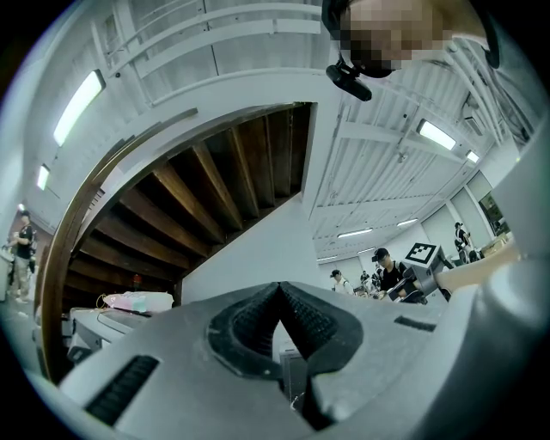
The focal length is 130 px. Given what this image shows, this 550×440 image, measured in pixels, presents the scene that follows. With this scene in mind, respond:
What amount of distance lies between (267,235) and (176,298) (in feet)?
4.893

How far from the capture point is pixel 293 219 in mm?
1802

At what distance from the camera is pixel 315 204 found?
2146mm

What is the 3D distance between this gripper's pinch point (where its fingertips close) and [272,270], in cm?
146.3

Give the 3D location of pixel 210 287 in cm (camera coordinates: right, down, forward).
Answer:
(-80.2, 83.5, 136.6)

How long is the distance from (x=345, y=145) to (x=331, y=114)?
0.683m

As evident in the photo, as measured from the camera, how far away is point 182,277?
53.87 inches

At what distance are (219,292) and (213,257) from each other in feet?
1.437

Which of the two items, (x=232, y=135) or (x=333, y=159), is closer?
(x=232, y=135)

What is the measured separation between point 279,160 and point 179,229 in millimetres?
1220

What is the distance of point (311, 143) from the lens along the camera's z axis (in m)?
1.186

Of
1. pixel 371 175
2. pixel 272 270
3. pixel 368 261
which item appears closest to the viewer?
pixel 272 270

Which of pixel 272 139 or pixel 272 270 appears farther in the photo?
pixel 272 270

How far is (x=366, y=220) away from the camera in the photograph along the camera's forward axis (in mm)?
3518

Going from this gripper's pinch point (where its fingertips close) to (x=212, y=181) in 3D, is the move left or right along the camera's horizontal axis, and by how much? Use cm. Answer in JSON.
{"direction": "left", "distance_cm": 48.2}

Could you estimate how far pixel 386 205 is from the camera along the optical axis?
2867 mm

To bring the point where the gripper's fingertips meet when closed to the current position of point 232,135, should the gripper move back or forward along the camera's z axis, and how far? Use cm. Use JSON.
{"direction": "forward", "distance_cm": 64.6}

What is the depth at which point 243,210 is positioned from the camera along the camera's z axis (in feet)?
4.977

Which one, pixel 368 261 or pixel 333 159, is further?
pixel 368 261

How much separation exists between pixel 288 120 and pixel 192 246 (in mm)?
1518

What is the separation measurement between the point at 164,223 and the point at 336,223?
3619mm

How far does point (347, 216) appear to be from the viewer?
122.47 inches

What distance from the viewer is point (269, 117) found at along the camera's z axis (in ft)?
3.038

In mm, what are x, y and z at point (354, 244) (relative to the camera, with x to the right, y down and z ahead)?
(3333, 1096, 4978)

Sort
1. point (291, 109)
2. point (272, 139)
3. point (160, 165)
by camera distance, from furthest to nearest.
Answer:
1. point (272, 139)
2. point (291, 109)
3. point (160, 165)

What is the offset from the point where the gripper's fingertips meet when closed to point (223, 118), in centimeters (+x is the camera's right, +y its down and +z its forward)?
(-35.9, -73.1, 59.6)

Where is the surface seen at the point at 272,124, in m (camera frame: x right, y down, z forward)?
(-0.029, -0.829, 0.984)
